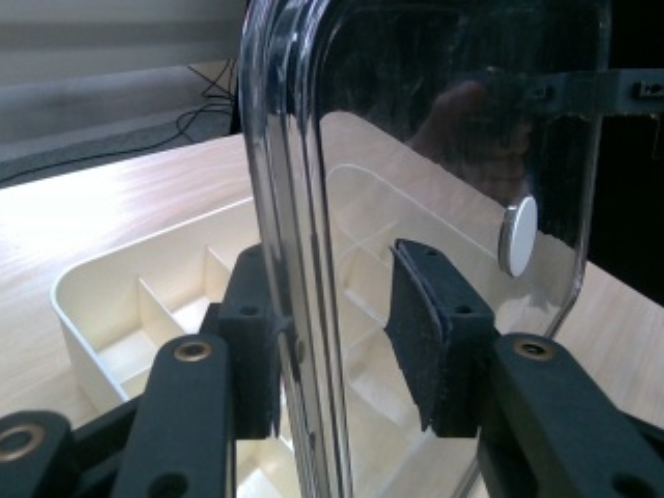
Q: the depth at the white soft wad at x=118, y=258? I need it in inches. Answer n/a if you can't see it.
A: n/a
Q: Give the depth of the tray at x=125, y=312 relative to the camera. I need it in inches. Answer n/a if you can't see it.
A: around 11.5in
